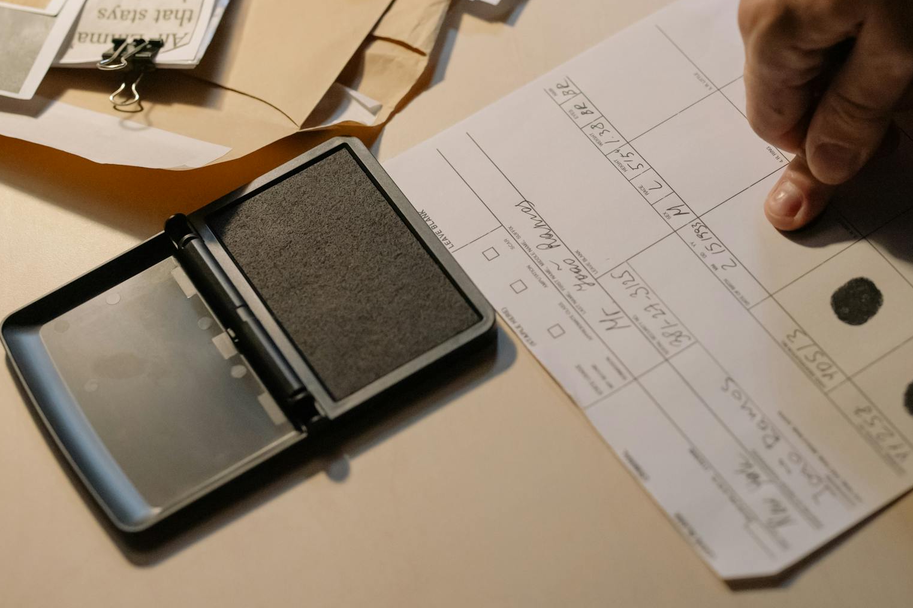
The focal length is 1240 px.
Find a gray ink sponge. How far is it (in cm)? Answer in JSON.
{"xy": [343, 272], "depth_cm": 43.8}
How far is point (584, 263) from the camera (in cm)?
45.1
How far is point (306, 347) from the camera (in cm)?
42.4
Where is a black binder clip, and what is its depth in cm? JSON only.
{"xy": [130, 67], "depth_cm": 49.6}
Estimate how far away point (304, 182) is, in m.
0.46
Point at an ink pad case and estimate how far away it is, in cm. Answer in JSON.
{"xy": [241, 331], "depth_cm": 42.5}
